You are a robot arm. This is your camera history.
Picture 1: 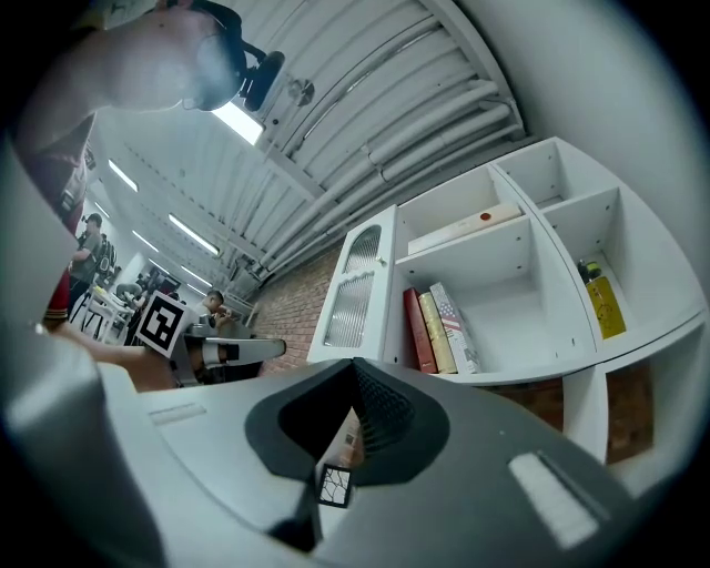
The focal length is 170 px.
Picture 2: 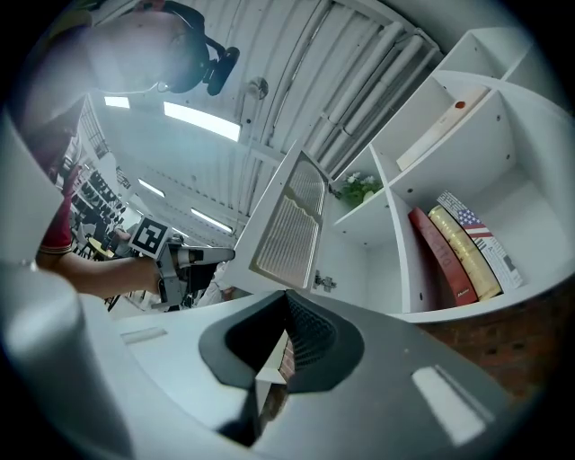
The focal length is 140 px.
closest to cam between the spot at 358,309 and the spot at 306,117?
spot at 358,309

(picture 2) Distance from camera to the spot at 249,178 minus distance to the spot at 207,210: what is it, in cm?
-98

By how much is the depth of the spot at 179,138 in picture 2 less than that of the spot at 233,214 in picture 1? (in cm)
50

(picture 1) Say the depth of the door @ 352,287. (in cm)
59

